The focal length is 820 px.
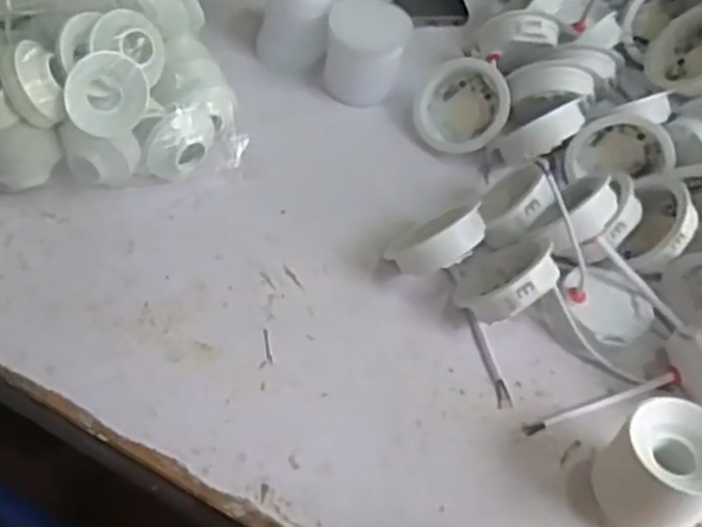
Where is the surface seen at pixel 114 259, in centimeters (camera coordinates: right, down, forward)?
(-16.5, -0.3, 55.5)

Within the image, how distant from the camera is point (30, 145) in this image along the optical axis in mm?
554

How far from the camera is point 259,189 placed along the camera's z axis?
2.004 ft

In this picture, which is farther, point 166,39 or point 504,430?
point 166,39

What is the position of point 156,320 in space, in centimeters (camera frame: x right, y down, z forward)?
(-13.0, 3.8, 53.4)

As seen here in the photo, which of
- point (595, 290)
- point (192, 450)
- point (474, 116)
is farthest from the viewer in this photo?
point (474, 116)

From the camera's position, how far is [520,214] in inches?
22.52

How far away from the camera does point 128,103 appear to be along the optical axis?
55.9cm

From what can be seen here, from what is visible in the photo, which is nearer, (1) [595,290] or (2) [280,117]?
(1) [595,290]

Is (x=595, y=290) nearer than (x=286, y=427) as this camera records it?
No

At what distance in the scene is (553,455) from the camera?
527 mm

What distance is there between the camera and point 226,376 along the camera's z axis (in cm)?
52.0

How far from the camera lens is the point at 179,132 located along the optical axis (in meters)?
0.573

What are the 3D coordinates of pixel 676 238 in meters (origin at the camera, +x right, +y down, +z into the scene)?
(0.208, -0.017, 0.572)

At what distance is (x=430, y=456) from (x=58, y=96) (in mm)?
334

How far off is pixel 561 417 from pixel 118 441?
0.276 metres

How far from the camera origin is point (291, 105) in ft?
2.212

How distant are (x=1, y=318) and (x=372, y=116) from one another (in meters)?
0.337

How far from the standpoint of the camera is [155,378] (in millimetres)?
510

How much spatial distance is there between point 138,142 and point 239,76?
142 millimetres

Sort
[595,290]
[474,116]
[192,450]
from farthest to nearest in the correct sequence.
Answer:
1. [474,116]
2. [595,290]
3. [192,450]

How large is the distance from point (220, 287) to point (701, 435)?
0.299m

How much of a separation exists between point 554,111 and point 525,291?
17.7 cm
